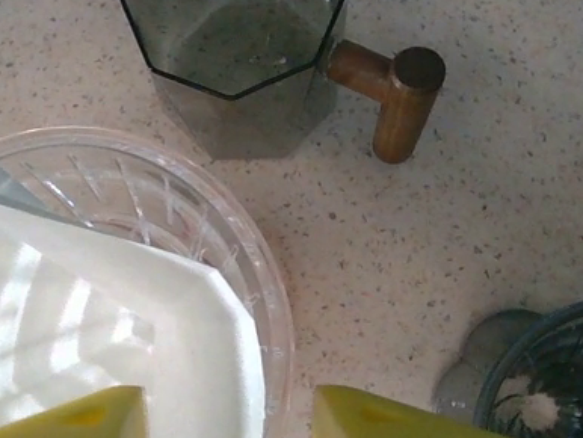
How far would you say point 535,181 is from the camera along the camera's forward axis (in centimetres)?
30.3

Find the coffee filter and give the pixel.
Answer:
(21, 325)

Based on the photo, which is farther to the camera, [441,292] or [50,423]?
[441,292]

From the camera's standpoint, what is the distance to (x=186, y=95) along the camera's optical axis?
220mm

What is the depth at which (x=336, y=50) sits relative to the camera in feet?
0.748

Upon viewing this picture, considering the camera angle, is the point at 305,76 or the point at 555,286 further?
the point at 555,286

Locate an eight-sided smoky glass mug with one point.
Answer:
(240,8)

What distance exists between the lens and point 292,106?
24.0 centimetres

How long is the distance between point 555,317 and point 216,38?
0.207m

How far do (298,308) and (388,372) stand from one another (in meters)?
0.052

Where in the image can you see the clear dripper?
(215, 222)

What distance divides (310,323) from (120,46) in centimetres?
17.7

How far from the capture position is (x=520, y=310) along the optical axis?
28.6 cm

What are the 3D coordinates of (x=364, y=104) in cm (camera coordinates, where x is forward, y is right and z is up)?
(30.6, 3.7, 5.8)

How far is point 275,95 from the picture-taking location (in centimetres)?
22.1

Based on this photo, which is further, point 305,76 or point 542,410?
point 542,410

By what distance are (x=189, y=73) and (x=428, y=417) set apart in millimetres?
259

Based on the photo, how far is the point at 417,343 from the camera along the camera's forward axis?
29.3 cm

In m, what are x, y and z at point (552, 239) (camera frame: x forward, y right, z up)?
(0.299, 0.124, -0.009)

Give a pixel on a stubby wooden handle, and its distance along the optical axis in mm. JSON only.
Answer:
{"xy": [391, 91], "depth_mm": 218}

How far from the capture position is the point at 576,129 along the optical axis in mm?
306
